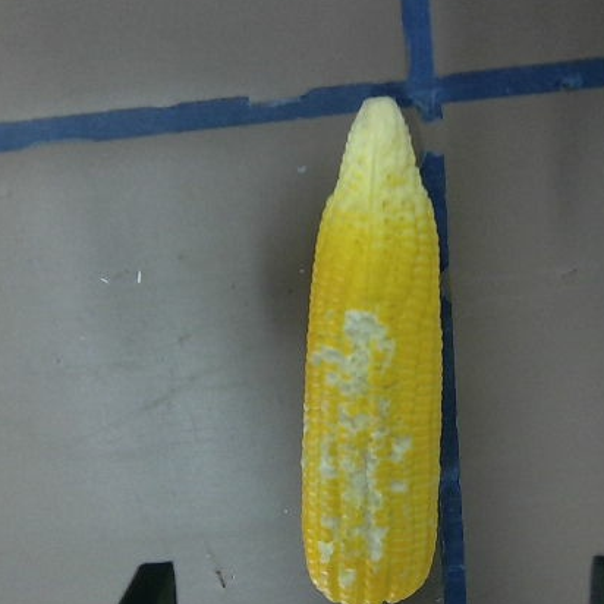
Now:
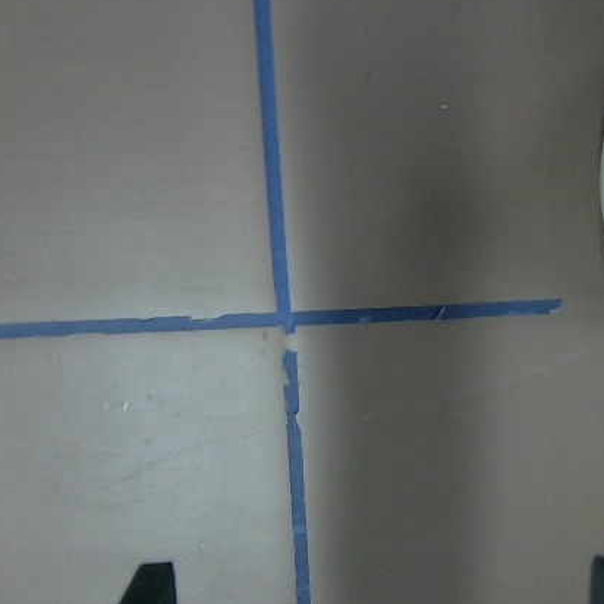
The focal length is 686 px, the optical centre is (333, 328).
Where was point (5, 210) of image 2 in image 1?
out of view
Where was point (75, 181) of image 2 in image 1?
out of view
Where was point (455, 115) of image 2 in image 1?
out of view
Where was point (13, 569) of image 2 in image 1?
out of view
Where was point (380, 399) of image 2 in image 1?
[593, 237]
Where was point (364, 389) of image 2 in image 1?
[565, 219]
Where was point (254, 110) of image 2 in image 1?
out of view
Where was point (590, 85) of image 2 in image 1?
out of view
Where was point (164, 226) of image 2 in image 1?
out of view
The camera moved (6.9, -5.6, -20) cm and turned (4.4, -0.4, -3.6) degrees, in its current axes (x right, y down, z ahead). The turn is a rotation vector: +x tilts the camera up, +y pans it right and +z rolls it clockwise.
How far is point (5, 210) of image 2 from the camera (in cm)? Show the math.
Same point in image 1: out of view, so can't triangulate
Depth by eye ≈ 42.6 cm
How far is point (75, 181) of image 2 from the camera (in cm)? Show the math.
Same point in image 1: out of view, so can't triangulate
Depth by eye ≈ 42.2 cm
